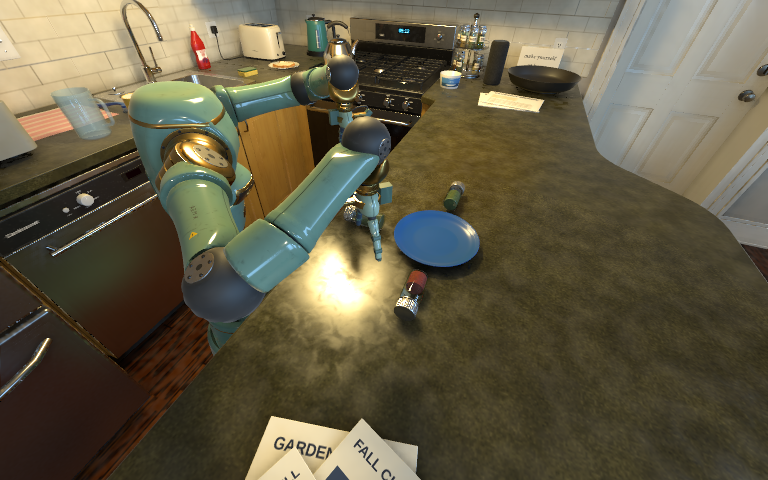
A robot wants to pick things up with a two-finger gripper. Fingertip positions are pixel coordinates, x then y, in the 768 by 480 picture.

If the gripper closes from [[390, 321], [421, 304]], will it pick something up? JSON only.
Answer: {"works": true}

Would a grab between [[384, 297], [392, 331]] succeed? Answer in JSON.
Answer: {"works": false, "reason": "slips"}

